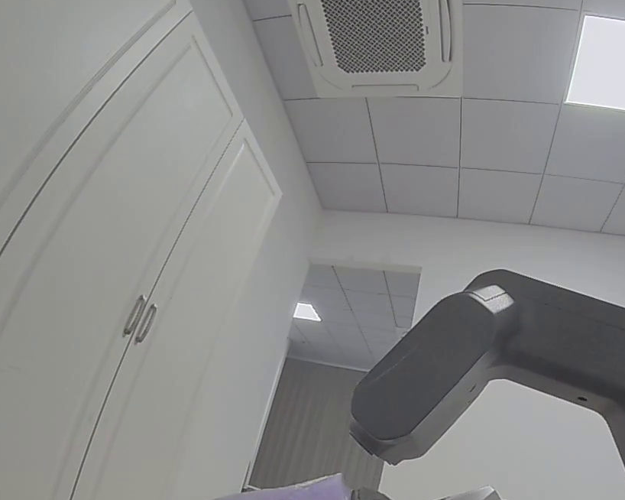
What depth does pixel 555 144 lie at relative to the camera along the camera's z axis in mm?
2234

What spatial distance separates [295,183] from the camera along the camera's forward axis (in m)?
3.081

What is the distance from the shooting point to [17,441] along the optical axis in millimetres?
630

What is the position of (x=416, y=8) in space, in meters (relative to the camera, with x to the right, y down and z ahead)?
(0.504, -1.239, 1.823)

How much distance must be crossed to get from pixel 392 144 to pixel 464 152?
502 millimetres

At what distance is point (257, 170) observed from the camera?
4.696ft

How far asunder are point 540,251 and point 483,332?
10.180 feet

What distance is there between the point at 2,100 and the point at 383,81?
208.7 centimetres

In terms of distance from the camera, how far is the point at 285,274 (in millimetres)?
3054

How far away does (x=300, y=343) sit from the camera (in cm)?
653.7

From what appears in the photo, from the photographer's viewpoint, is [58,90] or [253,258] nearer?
[58,90]

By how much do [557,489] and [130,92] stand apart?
279.6cm

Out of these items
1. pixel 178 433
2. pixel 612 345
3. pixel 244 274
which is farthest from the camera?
pixel 244 274

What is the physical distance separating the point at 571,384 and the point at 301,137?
2935 millimetres

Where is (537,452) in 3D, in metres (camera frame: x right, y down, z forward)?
(1.388, 1.241, 2.024)

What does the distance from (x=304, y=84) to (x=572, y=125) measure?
1.704m

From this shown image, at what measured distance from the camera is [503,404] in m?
2.264

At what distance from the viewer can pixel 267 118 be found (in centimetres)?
257.3

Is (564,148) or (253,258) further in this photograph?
(564,148)

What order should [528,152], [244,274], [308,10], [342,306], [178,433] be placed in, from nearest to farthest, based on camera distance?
[178,433] → [244,274] → [308,10] → [528,152] → [342,306]

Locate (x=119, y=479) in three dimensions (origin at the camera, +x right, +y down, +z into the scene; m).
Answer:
(-0.517, 0.582, 0.881)

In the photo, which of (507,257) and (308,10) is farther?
(507,257)

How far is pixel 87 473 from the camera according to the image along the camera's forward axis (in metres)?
0.786
